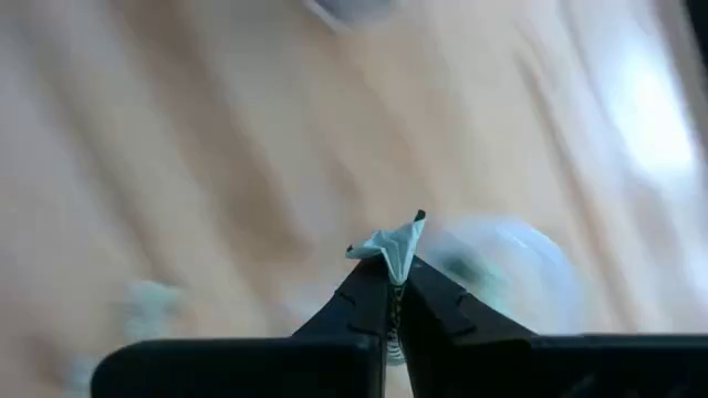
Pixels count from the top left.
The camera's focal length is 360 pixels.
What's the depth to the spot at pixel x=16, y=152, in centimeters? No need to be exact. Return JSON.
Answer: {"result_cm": 19}
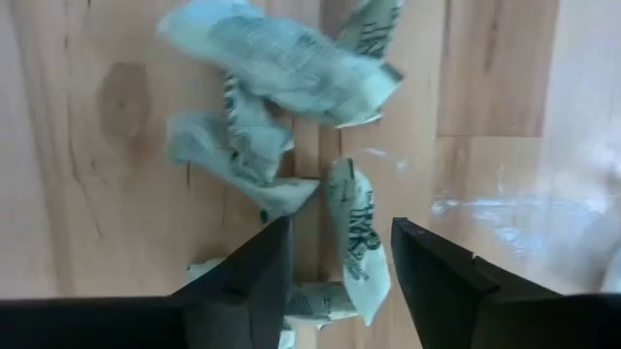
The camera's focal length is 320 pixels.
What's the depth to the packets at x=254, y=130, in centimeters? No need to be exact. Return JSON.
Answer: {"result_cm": 10}
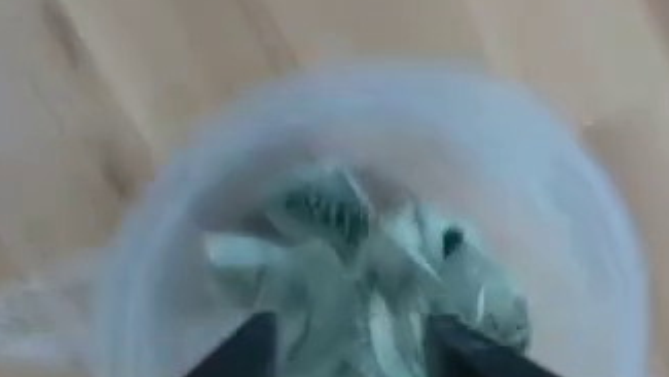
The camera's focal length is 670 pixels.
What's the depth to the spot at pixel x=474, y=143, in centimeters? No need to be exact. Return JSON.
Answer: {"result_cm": 18}
